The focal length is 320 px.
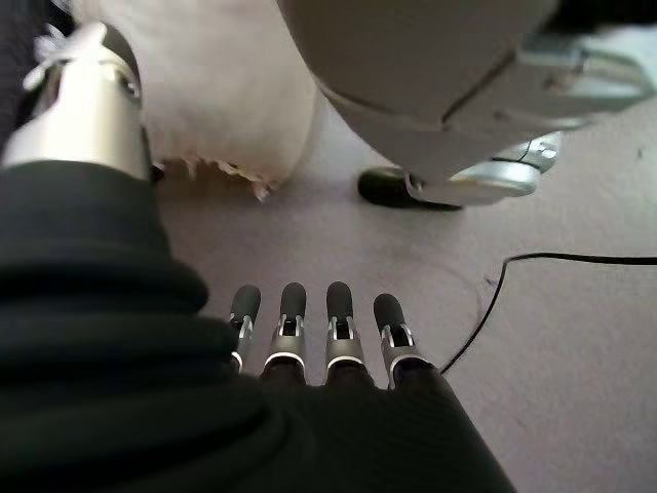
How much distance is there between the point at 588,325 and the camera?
1.844ft

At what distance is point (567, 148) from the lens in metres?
0.517

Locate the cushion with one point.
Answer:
[227, 91]

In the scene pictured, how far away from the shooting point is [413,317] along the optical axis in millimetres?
579

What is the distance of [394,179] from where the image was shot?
54.6cm

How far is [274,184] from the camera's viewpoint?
1.934 ft
